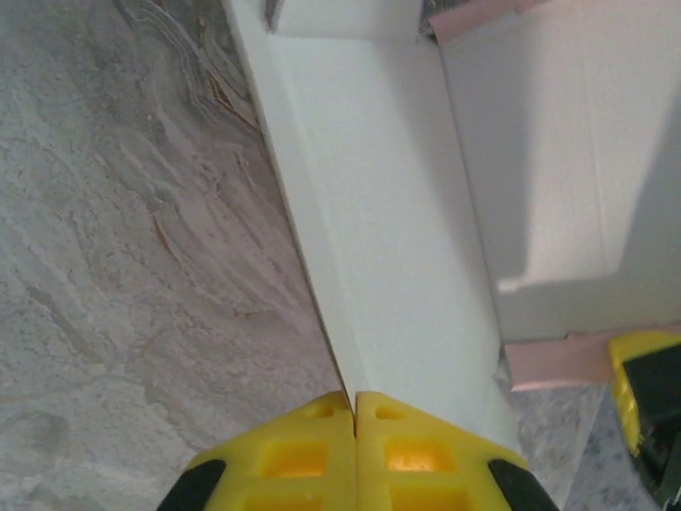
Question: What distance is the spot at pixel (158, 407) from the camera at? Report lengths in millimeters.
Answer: 216 mm

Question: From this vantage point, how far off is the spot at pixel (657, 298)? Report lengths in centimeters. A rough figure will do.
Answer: 23 cm

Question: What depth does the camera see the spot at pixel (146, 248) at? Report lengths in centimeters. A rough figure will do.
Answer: 20 cm

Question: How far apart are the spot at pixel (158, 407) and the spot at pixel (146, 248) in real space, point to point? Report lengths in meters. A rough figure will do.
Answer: 0.08 m

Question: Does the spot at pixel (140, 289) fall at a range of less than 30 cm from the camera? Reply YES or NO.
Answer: YES

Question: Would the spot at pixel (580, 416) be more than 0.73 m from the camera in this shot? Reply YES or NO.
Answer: NO

